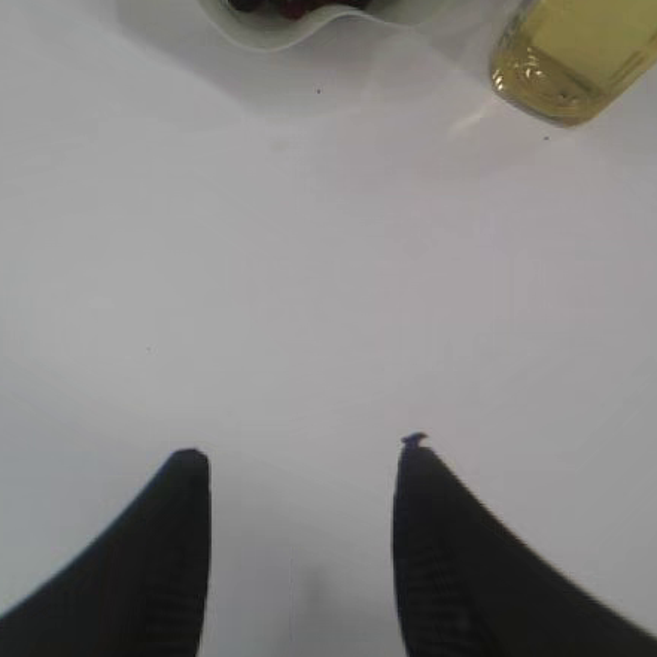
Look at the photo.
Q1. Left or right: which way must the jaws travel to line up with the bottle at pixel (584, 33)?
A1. right

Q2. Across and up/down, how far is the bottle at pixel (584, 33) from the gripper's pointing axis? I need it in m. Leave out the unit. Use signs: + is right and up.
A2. 0.121, 0.069

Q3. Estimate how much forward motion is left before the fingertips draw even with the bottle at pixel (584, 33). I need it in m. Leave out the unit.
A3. 0.234

